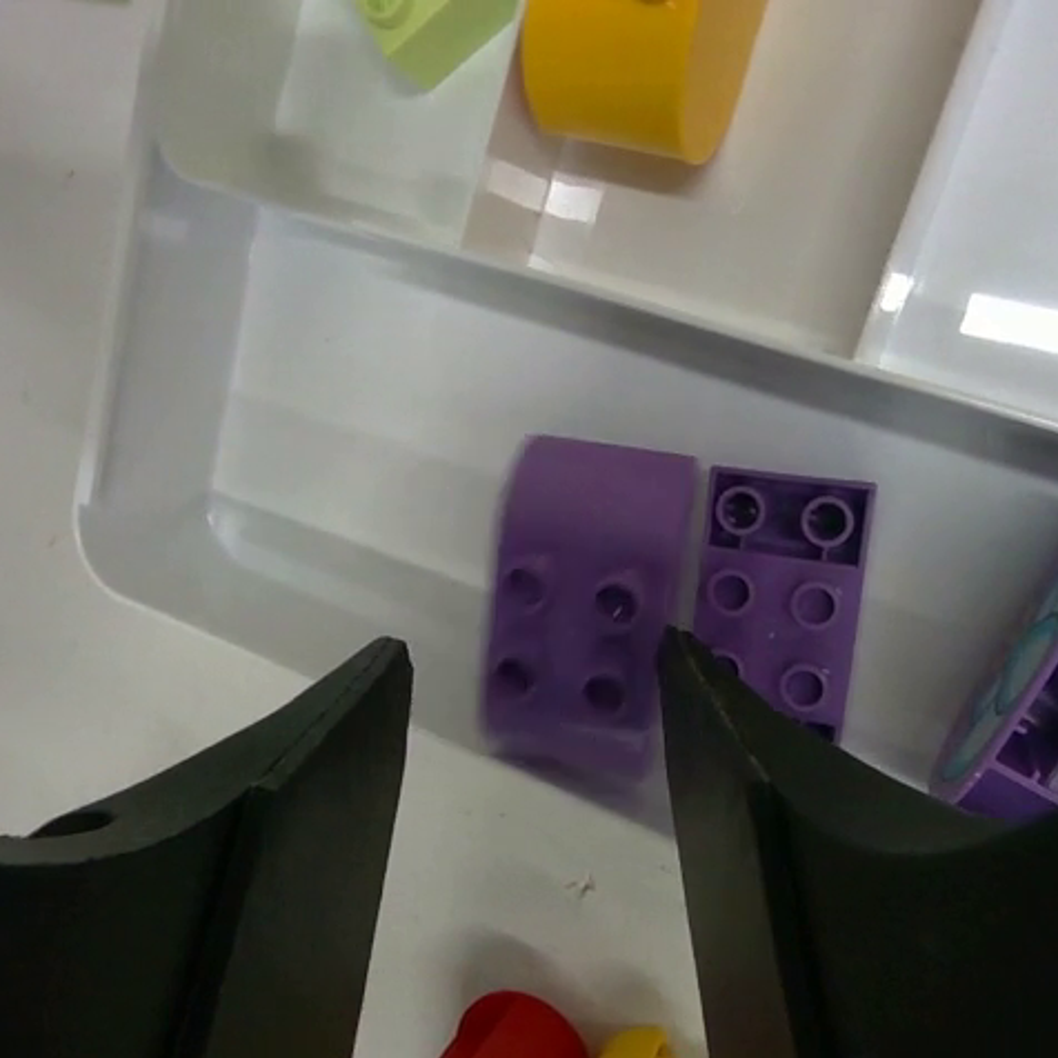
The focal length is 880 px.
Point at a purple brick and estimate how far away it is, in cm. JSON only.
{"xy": [785, 539], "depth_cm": 16.9}
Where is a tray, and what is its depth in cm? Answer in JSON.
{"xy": [334, 365], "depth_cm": 22.4}
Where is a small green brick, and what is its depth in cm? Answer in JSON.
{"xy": [430, 38], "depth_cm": 18.7}
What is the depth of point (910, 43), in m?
0.167
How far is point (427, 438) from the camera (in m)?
0.217
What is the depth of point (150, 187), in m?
0.192
